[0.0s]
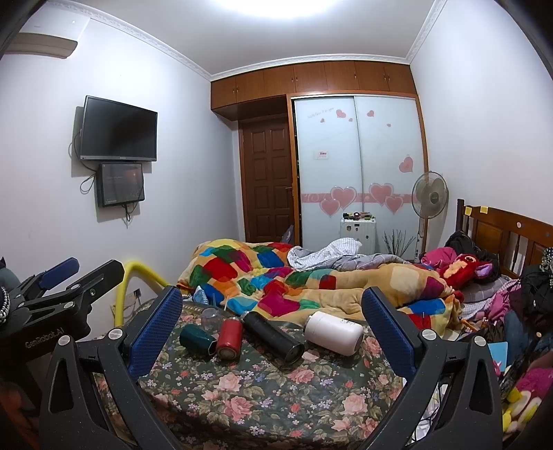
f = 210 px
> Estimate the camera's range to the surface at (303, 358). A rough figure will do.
45 cm
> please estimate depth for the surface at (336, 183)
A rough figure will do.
223 cm
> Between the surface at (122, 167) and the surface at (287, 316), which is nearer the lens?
the surface at (287, 316)
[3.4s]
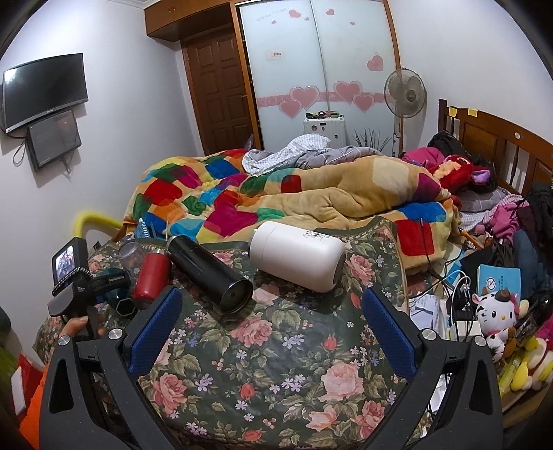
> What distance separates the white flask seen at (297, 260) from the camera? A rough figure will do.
29 cm
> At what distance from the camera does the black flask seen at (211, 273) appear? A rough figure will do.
30 cm
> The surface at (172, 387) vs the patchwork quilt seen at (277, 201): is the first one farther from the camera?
no
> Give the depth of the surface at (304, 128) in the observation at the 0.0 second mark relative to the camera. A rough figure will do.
221 cm
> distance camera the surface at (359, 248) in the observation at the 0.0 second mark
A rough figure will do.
128 cm
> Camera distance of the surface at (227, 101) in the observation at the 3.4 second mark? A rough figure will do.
240 cm
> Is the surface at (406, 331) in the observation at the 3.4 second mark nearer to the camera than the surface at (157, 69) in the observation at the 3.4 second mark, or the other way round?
the surface at (406, 331) in the observation at the 3.4 second mark
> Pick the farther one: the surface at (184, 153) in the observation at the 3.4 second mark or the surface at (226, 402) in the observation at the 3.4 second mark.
the surface at (184, 153) in the observation at the 3.4 second mark
